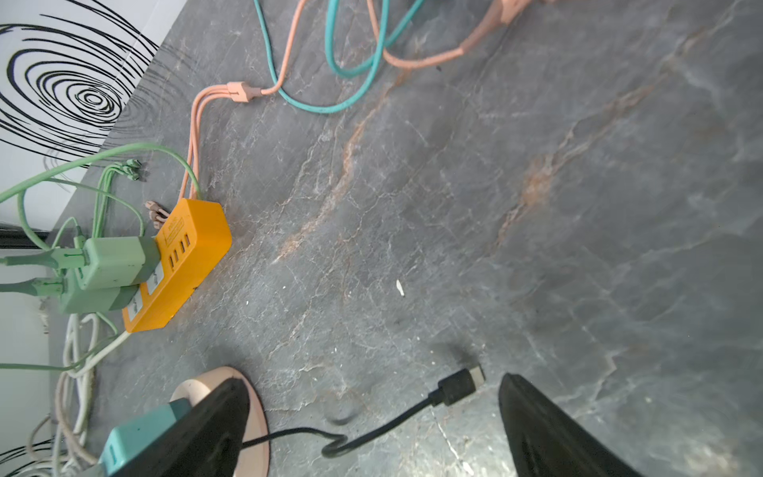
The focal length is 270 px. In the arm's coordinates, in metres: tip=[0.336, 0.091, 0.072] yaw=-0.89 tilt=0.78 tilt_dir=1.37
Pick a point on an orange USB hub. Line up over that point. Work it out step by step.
Orange USB hub: pixel (186, 255)
Going straight down, the gripper lands at: (429, 345)
Gap right in the image ≈ -0.198 m
Gap up in the image ≈ 0.050 m
Image right, in the arm's axes = (cos(yaw), sin(yaw)) = (cos(-0.89), sin(-0.89)) = (0.629, -0.777)
Image up, in the arm's axes = (-sin(yaw), cos(yaw)) = (0.777, 0.629)
Move = gap right × image right + gap up × image up = -0.198 × (0.629, -0.777) + 0.050 × (0.777, 0.629) = (-0.086, 0.185) m
Target = tip + move = (0.336, 0.091) + (-0.086, 0.185) = (0.250, 0.276) m
Length of the move = √((-0.086)² + 0.185²) = 0.204 m
Already lined up (within 0.02 m)? 0.204 ≥ 0.02, so no
